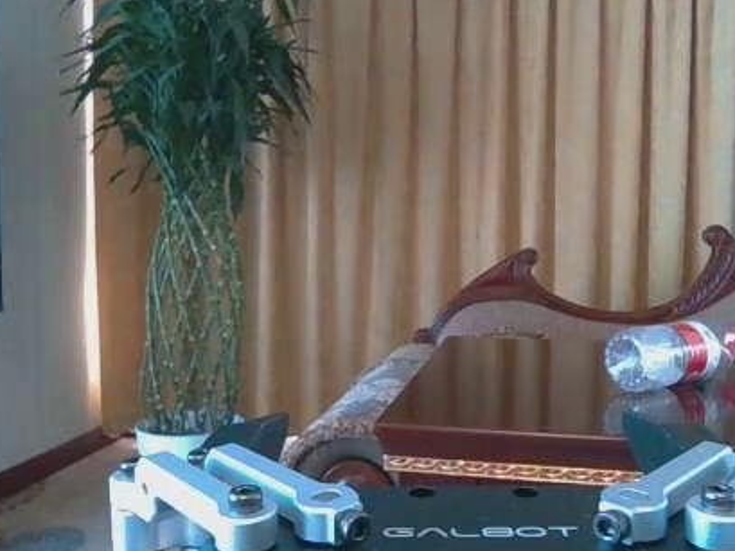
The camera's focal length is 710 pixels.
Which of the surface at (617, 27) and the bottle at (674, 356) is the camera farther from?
It's the surface at (617, 27).
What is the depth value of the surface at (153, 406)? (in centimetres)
Roughly 221.8 cm from the viewpoint.
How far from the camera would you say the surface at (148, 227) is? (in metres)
Close to 2.947 m.
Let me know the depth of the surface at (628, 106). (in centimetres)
About 251.9 cm from the camera.
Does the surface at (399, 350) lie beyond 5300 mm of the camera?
no
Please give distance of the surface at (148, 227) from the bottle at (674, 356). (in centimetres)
It comes to 257.0 cm.
